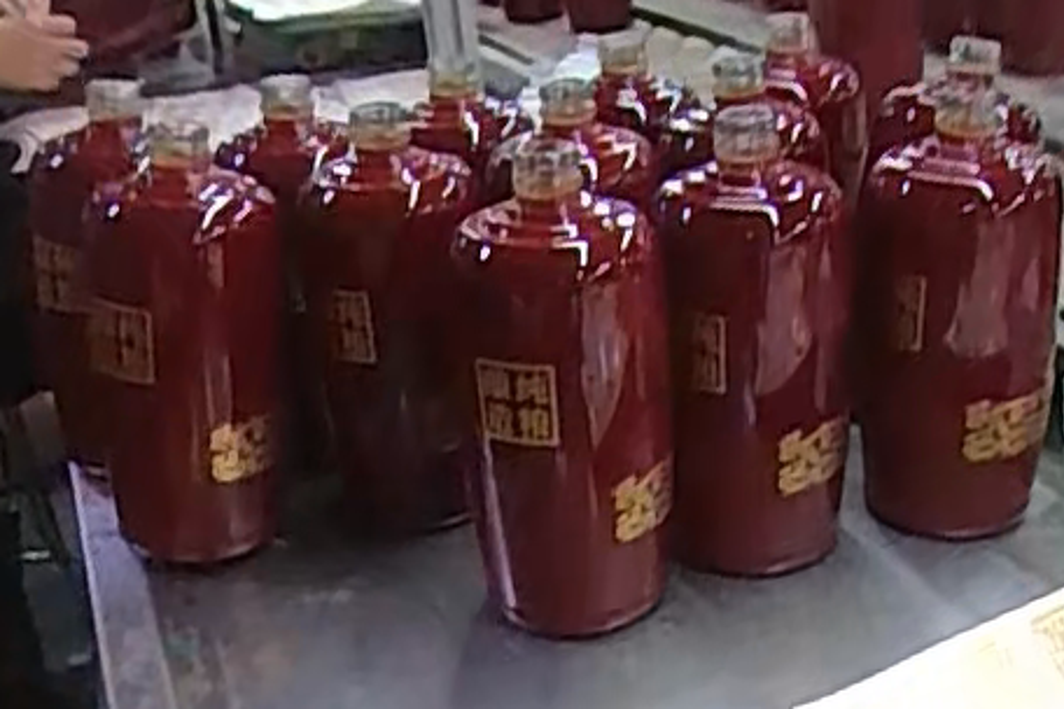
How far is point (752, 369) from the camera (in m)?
0.541
